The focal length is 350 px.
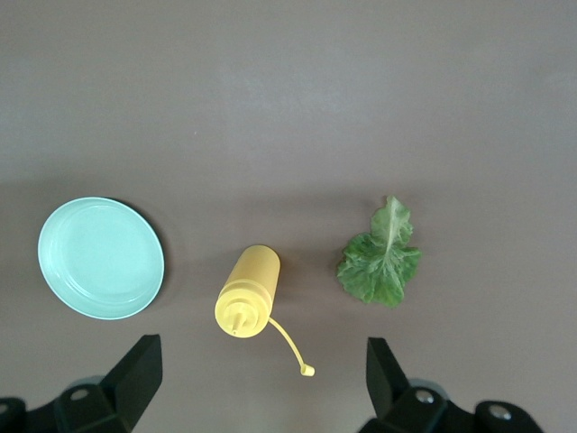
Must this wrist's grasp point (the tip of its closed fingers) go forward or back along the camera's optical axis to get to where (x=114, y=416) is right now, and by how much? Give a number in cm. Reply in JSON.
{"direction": "back", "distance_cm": 6.8}

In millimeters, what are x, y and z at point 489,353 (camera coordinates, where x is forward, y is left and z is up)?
(566, -325, -221)

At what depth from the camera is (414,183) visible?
0.51 m

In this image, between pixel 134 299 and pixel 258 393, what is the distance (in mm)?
264

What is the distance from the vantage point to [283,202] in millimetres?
528

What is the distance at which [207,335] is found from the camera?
0.58m

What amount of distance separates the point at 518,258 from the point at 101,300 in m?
0.66

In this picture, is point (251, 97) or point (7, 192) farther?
point (7, 192)

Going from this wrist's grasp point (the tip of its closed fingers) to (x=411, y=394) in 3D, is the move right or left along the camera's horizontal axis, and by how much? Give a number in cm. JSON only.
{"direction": "right", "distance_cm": 4.8}

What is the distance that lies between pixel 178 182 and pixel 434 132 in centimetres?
38.3

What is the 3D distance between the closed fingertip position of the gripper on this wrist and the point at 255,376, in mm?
483

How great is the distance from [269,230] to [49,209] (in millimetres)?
351

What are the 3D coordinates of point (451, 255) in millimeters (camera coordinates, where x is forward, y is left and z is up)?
(534, -247, -58)

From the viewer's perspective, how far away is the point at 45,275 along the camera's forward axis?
541mm

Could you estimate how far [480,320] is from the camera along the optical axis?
0.55 meters

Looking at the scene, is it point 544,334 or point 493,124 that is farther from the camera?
point 544,334

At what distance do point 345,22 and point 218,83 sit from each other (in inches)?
7.63

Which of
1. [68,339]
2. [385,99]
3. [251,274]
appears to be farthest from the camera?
[68,339]

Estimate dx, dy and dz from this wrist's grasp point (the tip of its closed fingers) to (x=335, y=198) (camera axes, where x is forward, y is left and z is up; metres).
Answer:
(0.360, -0.078, 0.088)

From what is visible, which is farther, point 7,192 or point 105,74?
point 7,192

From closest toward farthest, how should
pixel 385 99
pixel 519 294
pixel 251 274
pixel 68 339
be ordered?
pixel 251 274, pixel 385 99, pixel 519 294, pixel 68 339

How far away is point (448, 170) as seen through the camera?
506 millimetres

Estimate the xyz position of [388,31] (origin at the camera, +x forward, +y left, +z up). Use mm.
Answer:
(470, -132, 254)

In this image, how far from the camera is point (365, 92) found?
0.49m

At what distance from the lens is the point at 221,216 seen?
1.761ft

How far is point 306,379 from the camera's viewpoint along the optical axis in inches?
23.30

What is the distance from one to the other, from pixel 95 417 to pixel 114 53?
53.0 centimetres
